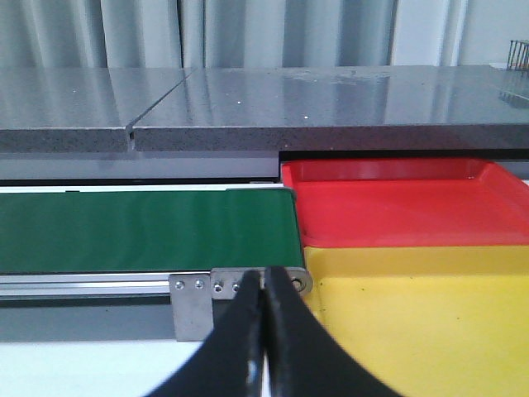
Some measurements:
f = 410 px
<question>If I want the fingers aimed exactly at the yellow tray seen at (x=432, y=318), how do I shift them without going forward?
A) 149 millimeters left; 166 millimeters up B) 149 millimeters right; 166 millimeters down C) 149 millimeters right; 166 millimeters up D) 149 millimeters left; 166 millimeters down</question>
<answer>B</answer>
<question>By how much should the gripper move forward to bring its tips level with the green conveyor belt?
A) 246 millimeters B) 487 millimeters C) 124 millimeters</question>
<answer>A</answer>
<question>From the fingertips, how far forward (along the gripper axis) is the yellow tray?
A) 420 millimeters B) 207 millimeters</question>
<answer>B</answer>
